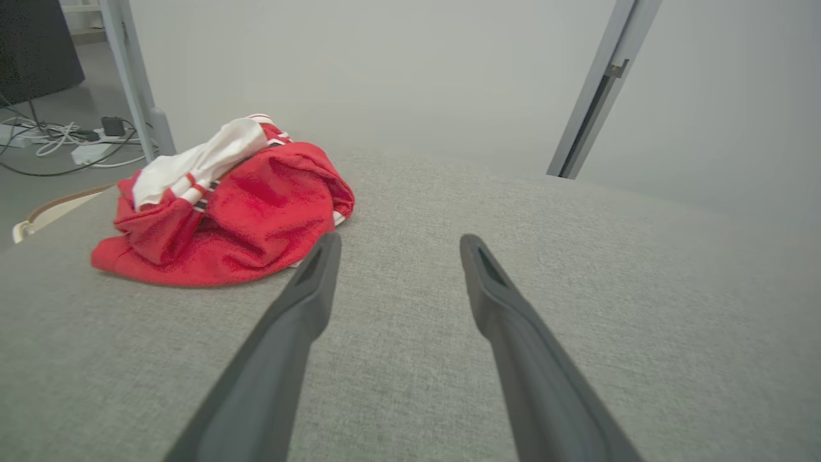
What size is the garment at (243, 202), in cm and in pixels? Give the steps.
Actual size ≈ 15.9 cm
Opposite edges: (106, 270), (329, 160)
Size in pixels = √((329 - 106)² + (270 - 160)²) = 249 px
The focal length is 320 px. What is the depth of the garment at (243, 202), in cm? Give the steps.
Depth = focal length × actual size / size in pixels = 320 × 15.9 / 249 = 20.4 cm
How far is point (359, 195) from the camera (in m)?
0.310
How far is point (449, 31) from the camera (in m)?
0.604
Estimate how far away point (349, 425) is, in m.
0.147
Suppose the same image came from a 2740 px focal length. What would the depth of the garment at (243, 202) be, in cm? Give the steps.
Depth = focal length × actual size / size in pixels = 2740 × 15.9 / 249 = 175.0 cm
